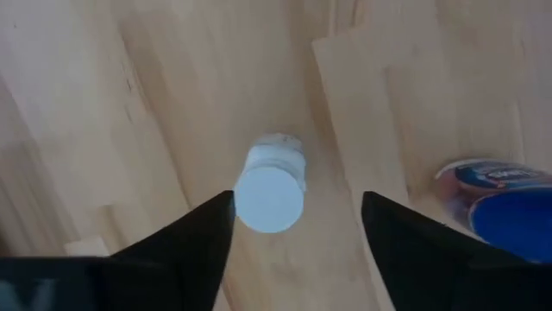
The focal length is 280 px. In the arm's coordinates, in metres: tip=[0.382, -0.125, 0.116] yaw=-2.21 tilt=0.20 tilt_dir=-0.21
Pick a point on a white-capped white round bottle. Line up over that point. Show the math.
White-capped white round bottle: pixel (271, 187)
Where the gripper would land: (303, 189)
Gap right in the image ≈ -0.016 m
Gap up in the image ≈ 0.000 m
Image right, in the arm's axes = (cos(yaw), sin(yaw)) = (cos(-2.21), sin(-2.21)) = (-0.597, -0.803)
Image up, in the arm's axes = (-sin(yaw), cos(yaw)) = (0.803, -0.597)
Move = gap right × image right + gap up × image up = -0.016 × (-0.597, -0.803) + 0.000 × (0.803, -0.597) = (0.010, 0.013) m
Target = tip + move = (0.382, -0.125) + (0.010, 0.013) = (0.392, -0.112) m
Length of the move = √(0.010² + 0.013²) = 0.016 m
Already lined up (within 0.02 m)? 0.016 < 0.02, so yes
